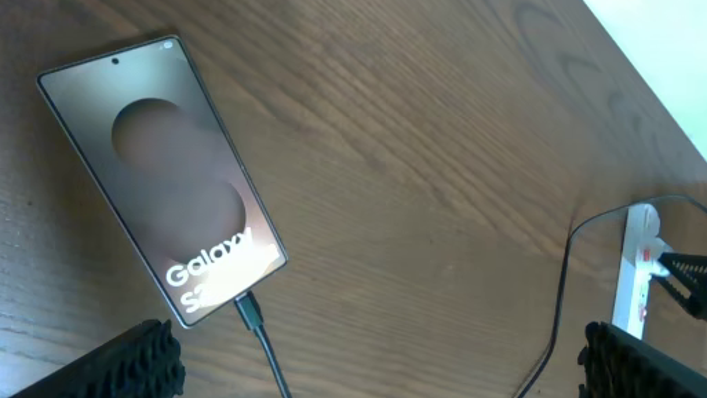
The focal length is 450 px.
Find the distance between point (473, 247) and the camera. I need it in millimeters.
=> 445 millimeters
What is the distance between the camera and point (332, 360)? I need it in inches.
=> 14 inches
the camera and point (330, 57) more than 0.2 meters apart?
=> yes
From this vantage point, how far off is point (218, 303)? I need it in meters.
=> 0.29 meters
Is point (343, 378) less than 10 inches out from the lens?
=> no
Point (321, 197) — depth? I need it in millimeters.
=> 343 millimeters
